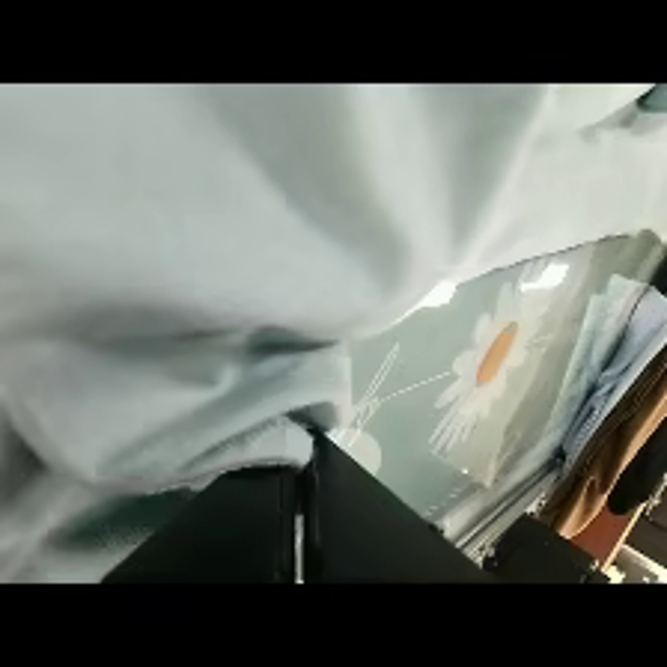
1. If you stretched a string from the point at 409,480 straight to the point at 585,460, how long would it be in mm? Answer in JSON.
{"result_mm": 430}
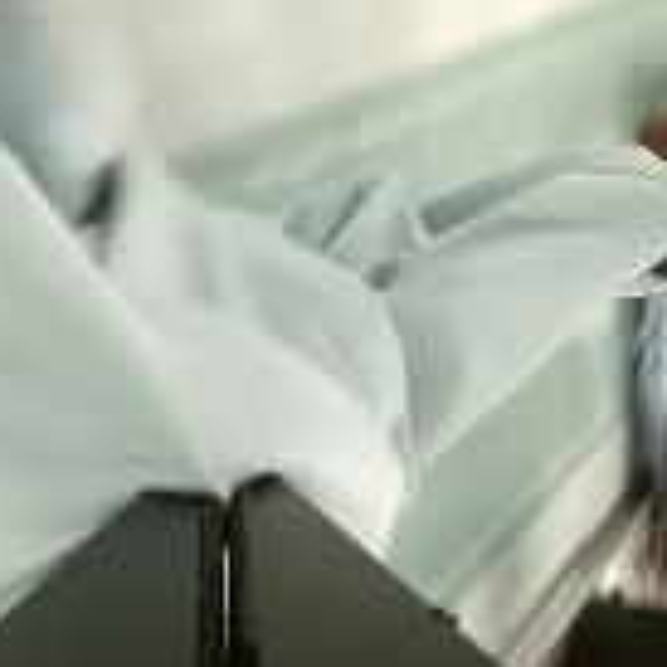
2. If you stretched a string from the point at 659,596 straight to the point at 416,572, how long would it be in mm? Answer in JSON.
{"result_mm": 322}
